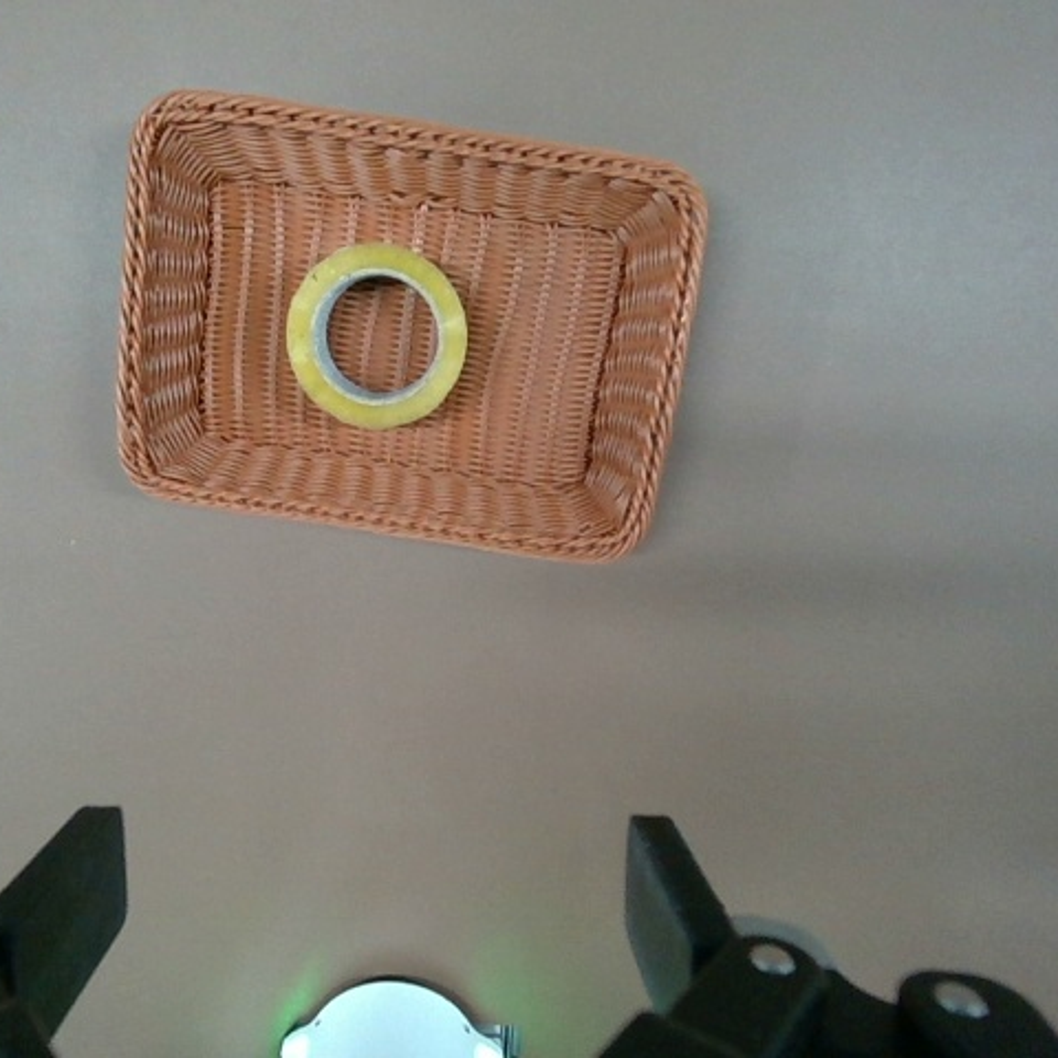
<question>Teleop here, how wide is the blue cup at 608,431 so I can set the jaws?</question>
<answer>not visible</answer>
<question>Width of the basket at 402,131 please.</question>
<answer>approximately 24.6 centimeters</answer>
